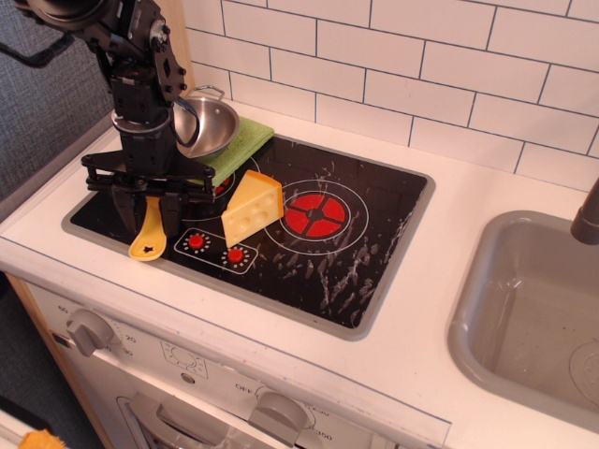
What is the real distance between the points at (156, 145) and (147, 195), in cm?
5.6
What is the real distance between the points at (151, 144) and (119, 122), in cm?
2.7
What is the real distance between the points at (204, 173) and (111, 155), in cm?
7.5
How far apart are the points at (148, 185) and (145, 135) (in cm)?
6.1
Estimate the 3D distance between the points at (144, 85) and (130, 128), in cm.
3.5
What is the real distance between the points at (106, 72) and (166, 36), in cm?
5.1
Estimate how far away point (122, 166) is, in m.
0.438
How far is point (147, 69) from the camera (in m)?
0.394
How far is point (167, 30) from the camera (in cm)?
37.0
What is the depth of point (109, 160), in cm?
44.2
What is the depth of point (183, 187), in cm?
45.5
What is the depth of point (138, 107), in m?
0.394
